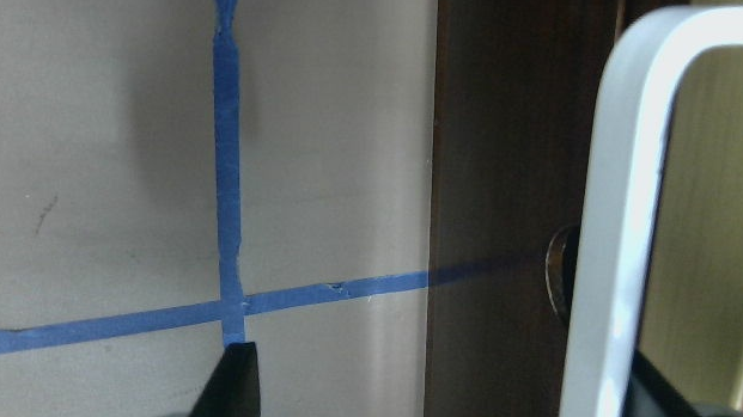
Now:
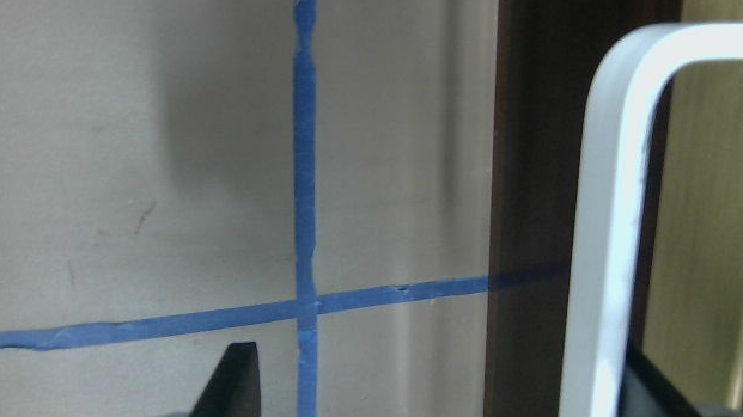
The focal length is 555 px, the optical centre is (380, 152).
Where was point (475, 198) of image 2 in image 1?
[414, 191]
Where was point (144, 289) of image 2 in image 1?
[47, 293]
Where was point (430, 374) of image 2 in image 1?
[367, 374]
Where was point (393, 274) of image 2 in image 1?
[326, 271]
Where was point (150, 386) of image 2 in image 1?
[57, 397]
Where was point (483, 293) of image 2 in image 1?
[423, 289]
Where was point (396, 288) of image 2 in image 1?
[330, 286]
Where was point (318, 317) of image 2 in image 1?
[246, 318]
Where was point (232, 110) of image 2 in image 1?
[144, 96]
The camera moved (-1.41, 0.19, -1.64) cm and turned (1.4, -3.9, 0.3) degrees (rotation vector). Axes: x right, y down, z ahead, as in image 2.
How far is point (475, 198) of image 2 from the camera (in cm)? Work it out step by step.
Match in image 1: (414, 191)
Lens distortion: small
Without the rotation = (414, 191) rotated by (-1.4, 3.9, -0.3) degrees = (452, 205)
Shift in x = 452 - 475 = -23 px
Pixels from centre = 452 - 380 = 72 px
Depth = (focal length * move right - pixels from centre * move ahead) / shift = (555 * (-1.41) - 72 * (-1.64)) / (-23) = (-782.55 - (-118.08)) / (-23) = -664.47 / (-23) = 28.9 cm
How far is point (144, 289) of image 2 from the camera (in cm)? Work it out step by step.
Match in image 1: (47, 293)
Lens distortion: small
Without the rotation = (47, 293) rotated by (-1.4, 3.9, -0.3) degrees = (95, 304)
Shift in x = 95 - 144 = -49 px
Pixels from centre = 95 - 380 = -285 px
Depth = (focal length * move right - pixels from centre * move ahead) / shift = (555 * (-1.41) - (-285) * (-1.64)) / (-49) = (-782.55 - 467.4) / (-49) = -1249.95 / (-49) = 25.5 cm
